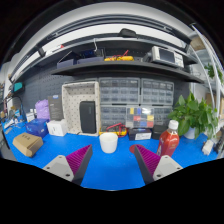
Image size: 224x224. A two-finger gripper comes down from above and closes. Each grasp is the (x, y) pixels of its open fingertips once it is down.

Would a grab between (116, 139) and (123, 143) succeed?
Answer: No

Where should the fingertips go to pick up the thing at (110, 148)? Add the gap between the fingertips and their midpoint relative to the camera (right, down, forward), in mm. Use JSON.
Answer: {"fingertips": [[99, 144], [118, 145]], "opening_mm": 90, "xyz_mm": [-18, 157, 386]}

